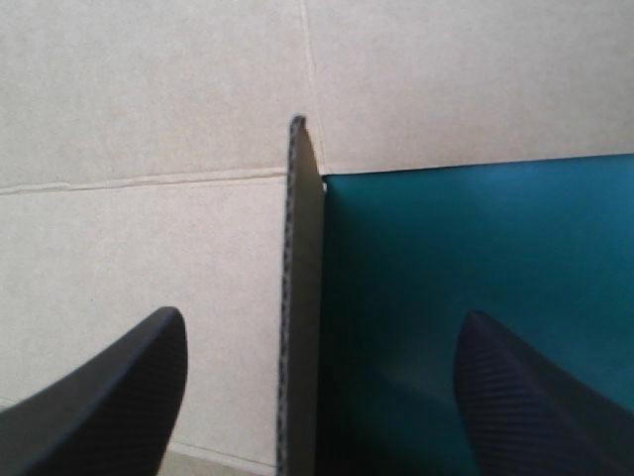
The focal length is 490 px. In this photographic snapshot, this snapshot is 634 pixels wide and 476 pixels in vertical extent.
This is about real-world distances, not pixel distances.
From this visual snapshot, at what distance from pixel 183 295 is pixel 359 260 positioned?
0.086m

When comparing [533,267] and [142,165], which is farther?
[142,165]

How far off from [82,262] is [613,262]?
223 mm

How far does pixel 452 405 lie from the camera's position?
6.51 inches

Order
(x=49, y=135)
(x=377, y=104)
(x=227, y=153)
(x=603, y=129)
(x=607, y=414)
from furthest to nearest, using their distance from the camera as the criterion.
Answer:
(x=49, y=135)
(x=227, y=153)
(x=377, y=104)
(x=603, y=129)
(x=607, y=414)

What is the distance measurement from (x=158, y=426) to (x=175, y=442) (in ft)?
0.485

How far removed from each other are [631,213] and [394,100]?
73 millimetres

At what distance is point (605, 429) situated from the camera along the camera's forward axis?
0.072 meters

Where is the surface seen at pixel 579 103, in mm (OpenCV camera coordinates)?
(71, -30, 132)

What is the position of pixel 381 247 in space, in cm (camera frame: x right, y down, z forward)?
(2.3, 1.1, 16.7)

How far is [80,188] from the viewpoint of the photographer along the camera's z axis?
0.768 ft

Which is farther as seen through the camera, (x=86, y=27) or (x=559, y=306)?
(x=86, y=27)

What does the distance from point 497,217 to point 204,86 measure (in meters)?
0.117

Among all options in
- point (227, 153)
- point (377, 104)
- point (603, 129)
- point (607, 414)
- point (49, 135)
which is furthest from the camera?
point (49, 135)

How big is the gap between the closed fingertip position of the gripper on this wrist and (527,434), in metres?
0.051

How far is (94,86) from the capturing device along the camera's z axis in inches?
8.54

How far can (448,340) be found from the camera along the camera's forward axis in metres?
0.162

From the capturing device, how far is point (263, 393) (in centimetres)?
20.3

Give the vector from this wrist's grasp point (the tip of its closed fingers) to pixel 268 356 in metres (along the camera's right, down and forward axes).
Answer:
(-0.020, 0.025, 0.076)

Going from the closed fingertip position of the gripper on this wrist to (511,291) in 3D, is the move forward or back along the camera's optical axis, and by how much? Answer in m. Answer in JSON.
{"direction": "forward", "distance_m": 0.027}

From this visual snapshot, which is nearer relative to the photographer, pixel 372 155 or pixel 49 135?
pixel 372 155

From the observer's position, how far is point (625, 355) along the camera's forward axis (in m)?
0.138

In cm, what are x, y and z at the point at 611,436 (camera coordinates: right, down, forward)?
(4.2, 3.1, 7.0)

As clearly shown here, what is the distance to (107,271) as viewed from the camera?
23.5cm

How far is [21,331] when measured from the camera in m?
0.278

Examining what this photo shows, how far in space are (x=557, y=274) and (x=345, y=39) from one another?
97 millimetres

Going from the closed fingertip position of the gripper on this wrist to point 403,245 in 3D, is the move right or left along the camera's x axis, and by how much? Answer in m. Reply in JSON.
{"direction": "right", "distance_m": 0.028}
